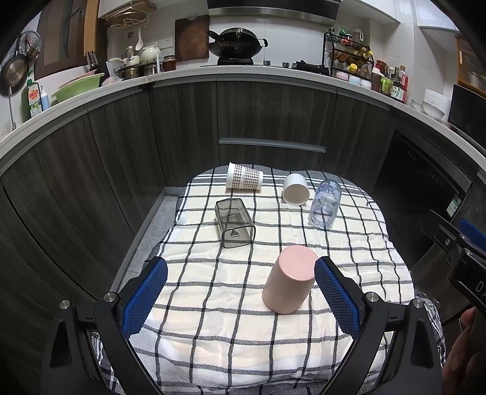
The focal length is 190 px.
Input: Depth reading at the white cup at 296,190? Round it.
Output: Around 45 centimetres.
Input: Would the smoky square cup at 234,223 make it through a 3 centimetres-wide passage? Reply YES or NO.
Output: NO
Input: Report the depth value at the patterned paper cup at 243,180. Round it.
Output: Roughly 48 centimetres.
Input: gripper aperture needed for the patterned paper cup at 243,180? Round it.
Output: Best guess: 6 centimetres.
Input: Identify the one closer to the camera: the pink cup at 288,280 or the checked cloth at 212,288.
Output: The pink cup is in front.
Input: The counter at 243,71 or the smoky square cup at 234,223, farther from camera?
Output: The counter sits farther back.
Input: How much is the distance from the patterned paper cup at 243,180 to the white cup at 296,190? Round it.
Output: Approximately 14 centimetres.
